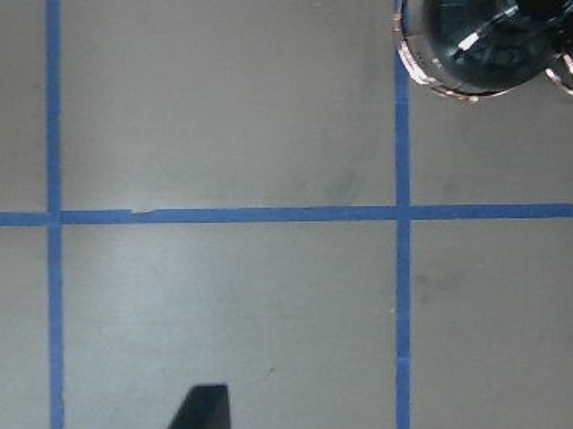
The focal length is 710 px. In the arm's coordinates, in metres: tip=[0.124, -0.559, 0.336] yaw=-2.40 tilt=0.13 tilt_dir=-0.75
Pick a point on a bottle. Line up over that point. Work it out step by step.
Bottle: pixel (498, 43)
Going straight down, the gripper lands at: (413, 232)
Error right in the image ≈ 0.036 m
Error up in the image ≈ 0.103 m
Image right, in the arm's axes = (cos(yaw), sin(yaw)) = (cos(-2.40), sin(-2.40)) = (-0.737, -0.675)
Image up, in the arm's axes = (-sin(yaw), cos(yaw)) = (0.675, -0.737)
Move = error right * image right + error up * image up = 0.036 * (-0.737, -0.675) + 0.103 * (0.675, -0.737) = (0.043, -0.100) m
New position = tip + move = (0.124, -0.559) + (0.043, -0.100) = (0.167, -0.659) m
Length of the move = sqrt(0.043^2 + (-0.100)^2) = 0.109 m
Lined up to begin with (within 0.02 m)? 0.109 >= 0.02, so no
